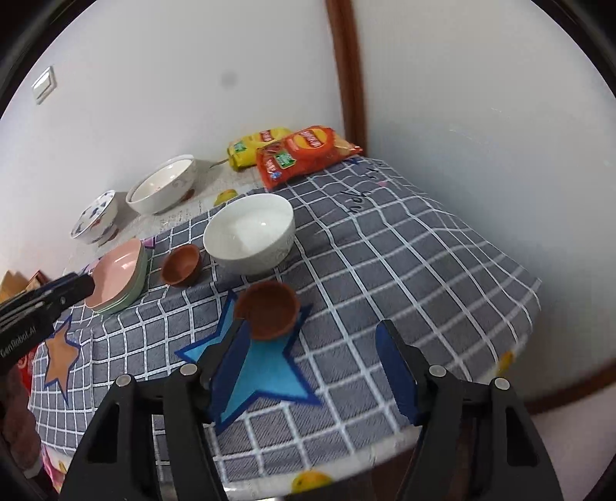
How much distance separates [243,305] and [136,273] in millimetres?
205

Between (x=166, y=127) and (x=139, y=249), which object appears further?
(x=166, y=127)

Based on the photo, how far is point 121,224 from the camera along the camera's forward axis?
1.562 feet

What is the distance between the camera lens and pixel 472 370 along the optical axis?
0.580 feet

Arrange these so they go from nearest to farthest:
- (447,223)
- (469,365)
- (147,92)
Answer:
(469,365) < (447,223) < (147,92)

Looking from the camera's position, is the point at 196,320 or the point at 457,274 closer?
the point at 457,274

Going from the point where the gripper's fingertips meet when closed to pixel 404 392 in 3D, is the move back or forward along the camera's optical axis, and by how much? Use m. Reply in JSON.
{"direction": "back", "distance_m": 0.058}

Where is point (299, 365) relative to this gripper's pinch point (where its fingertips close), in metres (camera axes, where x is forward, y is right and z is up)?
(0.091, -0.015, -0.065)

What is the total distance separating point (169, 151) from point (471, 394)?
2.335 feet

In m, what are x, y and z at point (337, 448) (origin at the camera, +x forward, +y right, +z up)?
(0.162, 0.022, -0.164)

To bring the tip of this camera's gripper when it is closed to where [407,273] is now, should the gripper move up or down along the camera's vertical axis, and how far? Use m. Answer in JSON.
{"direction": "up", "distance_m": 0.023}

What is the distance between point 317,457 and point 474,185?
1.533ft

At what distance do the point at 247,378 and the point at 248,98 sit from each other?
2.030ft

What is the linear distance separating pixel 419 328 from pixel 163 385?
0.755ft

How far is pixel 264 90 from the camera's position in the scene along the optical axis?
49.2 cm

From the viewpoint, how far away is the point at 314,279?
11.10 inches

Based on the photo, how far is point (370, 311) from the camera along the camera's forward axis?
0.246m

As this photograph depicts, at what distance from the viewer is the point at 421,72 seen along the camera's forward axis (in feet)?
1.022

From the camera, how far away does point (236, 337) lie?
0.094 m

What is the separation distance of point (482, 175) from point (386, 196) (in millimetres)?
191

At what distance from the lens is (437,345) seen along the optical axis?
0.669ft

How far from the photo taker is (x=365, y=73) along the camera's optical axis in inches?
18.18

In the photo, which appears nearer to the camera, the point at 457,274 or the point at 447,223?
the point at 457,274

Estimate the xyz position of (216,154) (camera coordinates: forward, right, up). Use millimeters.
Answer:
(566, -264, 297)

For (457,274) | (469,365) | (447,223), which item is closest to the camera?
(469,365)

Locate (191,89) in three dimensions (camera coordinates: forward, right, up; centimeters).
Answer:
(41.6, -30.4, 43.0)

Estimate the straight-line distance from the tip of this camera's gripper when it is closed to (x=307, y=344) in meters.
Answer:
0.114
